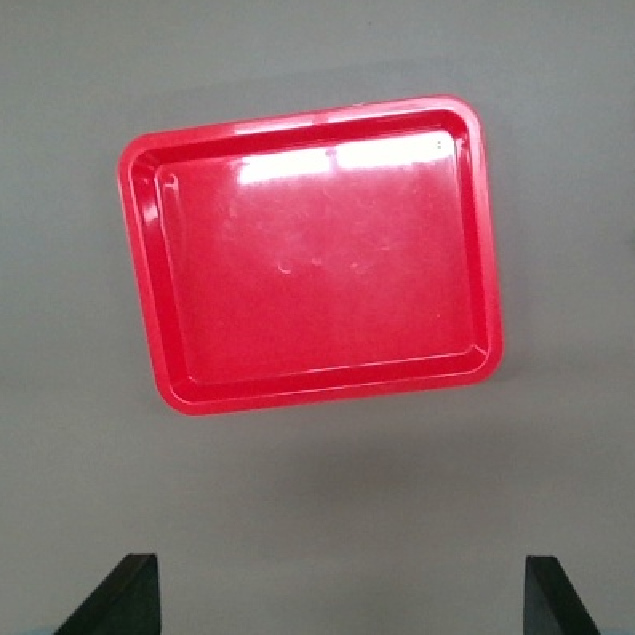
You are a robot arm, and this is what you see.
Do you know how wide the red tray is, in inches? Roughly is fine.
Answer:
13
